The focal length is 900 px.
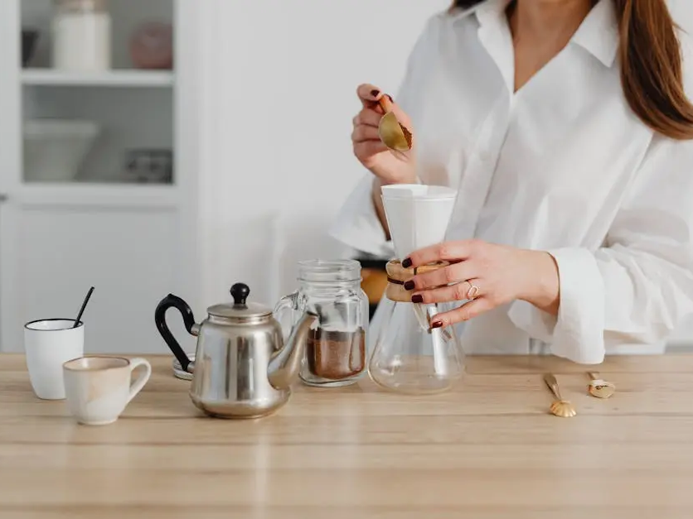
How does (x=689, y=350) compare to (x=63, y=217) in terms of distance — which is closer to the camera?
(x=63, y=217)

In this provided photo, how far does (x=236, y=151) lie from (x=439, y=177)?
154 centimetres

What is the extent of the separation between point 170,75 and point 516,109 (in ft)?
4.81

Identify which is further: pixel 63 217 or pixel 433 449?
pixel 63 217

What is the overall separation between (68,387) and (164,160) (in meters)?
1.82

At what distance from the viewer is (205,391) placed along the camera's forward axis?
1.11 metres

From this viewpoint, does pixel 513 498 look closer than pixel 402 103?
Yes

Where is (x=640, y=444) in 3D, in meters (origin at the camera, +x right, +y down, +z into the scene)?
(0.35, 0.22, 1.07)

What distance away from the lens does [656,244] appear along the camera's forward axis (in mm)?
1522

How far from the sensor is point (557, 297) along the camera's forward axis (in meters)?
1.41

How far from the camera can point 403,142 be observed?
1.34m

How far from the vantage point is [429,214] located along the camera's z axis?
115 centimetres

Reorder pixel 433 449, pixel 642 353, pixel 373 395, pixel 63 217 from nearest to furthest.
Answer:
1. pixel 433 449
2. pixel 373 395
3. pixel 642 353
4. pixel 63 217

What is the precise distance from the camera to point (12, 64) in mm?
2749

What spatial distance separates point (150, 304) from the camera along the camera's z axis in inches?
113

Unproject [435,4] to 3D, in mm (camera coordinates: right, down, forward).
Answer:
(309, -885, 3105)

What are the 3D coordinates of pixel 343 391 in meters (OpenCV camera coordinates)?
(0.00, 0.19, 1.25)

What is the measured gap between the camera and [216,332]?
109 centimetres

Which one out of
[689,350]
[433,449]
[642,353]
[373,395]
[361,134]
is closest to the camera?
[433,449]

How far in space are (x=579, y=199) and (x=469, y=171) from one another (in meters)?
0.22

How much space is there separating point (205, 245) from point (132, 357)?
1479 mm

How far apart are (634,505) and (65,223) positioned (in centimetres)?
229

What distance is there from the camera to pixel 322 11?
3104 mm
